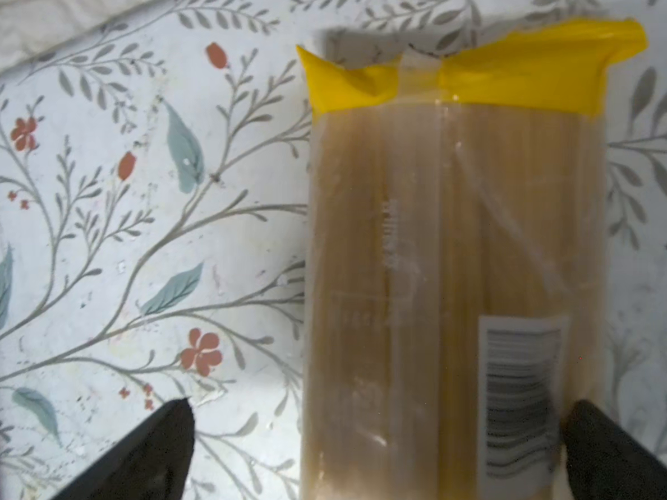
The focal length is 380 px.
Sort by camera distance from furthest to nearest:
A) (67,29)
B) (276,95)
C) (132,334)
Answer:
(132,334) → (276,95) → (67,29)

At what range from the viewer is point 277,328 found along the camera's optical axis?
0.434 feet

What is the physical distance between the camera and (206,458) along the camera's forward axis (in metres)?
0.14

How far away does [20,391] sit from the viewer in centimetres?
16.6

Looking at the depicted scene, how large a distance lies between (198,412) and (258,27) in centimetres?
12.5

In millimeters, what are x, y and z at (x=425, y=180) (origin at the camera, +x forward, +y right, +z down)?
(85, 22, -15)

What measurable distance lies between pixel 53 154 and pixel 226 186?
73mm

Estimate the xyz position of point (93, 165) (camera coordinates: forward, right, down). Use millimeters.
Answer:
(149, -87, -30)

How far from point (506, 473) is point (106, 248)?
145mm

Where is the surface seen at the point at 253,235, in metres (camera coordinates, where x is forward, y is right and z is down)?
(0.132, -0.026, -0.005)

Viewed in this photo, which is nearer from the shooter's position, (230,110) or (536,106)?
(536,106)

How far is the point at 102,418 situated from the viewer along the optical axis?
0.511ft

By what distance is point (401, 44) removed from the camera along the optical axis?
0.364ft

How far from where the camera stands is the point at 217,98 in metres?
0.13

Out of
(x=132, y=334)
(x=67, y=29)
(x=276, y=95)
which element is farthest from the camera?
(x=132, y=334)

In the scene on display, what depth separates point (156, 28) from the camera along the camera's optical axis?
0.448 ft

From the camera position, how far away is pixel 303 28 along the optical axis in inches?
4.73

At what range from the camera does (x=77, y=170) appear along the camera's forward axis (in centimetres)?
15.1

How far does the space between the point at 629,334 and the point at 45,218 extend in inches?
7.98

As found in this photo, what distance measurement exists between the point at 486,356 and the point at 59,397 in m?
0.16

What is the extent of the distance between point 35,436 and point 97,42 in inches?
5.57

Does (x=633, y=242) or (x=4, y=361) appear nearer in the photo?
(x=633, y=242)
